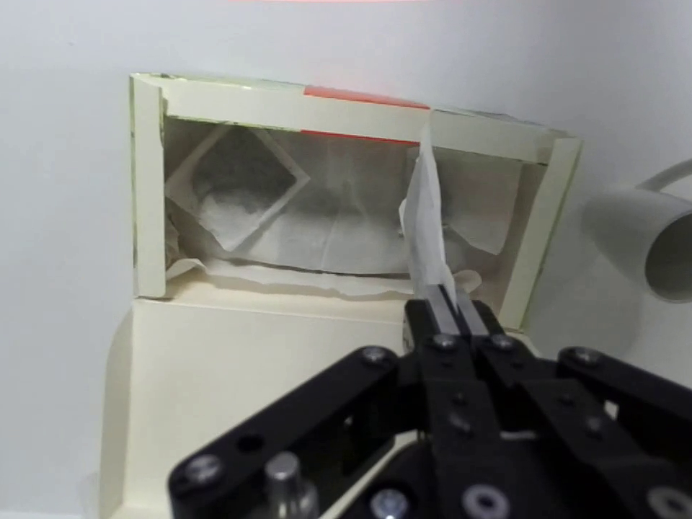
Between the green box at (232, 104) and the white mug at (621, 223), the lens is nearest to the green box.
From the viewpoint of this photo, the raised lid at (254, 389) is 0.322 meters away.
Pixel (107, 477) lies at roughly 0.302 meters from the camera.
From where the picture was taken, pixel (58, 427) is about 0.497 meters away.
